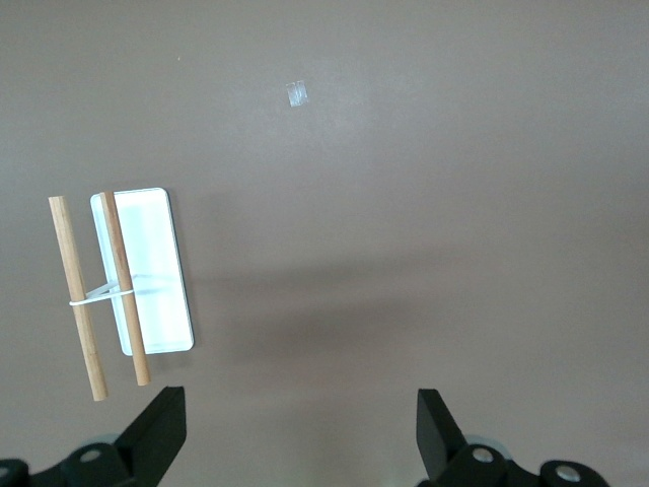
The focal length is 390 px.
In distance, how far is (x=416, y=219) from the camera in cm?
55.9

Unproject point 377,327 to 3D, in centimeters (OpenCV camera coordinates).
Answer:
(7.5, 11.8, 58.7)

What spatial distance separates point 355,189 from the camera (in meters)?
0.552

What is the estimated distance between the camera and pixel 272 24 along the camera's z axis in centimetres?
51.4

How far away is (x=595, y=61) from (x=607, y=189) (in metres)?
0.173

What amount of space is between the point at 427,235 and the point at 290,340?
0.254 metres

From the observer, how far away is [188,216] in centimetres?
55.9

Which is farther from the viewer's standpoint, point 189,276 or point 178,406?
point 189,276

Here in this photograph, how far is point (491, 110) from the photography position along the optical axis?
0.533 meters

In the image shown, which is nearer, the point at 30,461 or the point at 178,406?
the point at 178,406

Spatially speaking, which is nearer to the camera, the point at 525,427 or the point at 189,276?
the point at 189,276

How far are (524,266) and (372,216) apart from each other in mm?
235

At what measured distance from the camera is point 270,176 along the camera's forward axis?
0.549m

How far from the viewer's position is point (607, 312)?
0.582m

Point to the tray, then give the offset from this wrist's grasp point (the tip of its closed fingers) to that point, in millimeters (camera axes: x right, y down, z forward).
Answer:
(152,273), offset (-245, -25, 407)

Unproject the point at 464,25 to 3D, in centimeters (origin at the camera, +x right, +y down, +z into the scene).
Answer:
(18.1, -29.3, 51.4)

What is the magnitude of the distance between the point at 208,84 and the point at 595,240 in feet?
1.932

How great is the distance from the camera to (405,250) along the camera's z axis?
567 millimetres
